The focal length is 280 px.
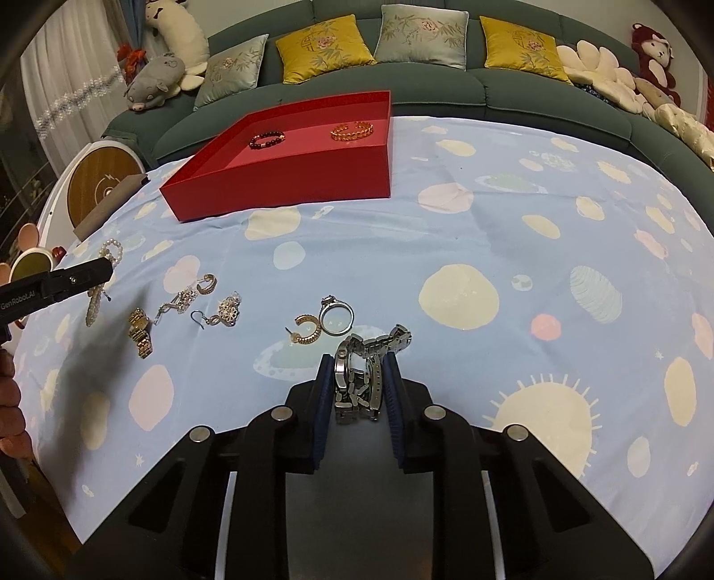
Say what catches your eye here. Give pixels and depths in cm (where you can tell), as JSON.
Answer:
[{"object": "gold bracelet", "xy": [140, 333]}, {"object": "silver ring", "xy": [337, 316]}, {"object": "light blue planet-print cloth", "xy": [491, 222], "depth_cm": 18.6}, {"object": "silver metal watch", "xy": [364, 374], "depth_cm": 11.6}]

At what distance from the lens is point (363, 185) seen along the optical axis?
21.1cm

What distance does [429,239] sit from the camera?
0.183 m

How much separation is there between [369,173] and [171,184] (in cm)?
20.0

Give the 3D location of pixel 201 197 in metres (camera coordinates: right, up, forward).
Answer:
(-0.156, 0.091, 0.231)

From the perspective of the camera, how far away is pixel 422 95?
0.692 meters

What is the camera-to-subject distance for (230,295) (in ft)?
0.583

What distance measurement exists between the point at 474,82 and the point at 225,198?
2.965 ft

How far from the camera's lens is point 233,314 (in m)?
0.166

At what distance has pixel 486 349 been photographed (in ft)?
0.419

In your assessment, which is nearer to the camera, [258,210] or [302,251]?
[302,251]

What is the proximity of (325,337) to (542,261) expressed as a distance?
15.1cm

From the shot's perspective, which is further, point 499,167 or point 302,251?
point 499,167

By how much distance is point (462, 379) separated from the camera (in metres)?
0.121

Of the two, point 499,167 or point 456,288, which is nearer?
point 456,288

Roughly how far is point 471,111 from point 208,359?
3.119ft

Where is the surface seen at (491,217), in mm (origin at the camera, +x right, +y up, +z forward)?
(104, 55, 190)

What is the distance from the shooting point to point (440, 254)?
173 millimetres
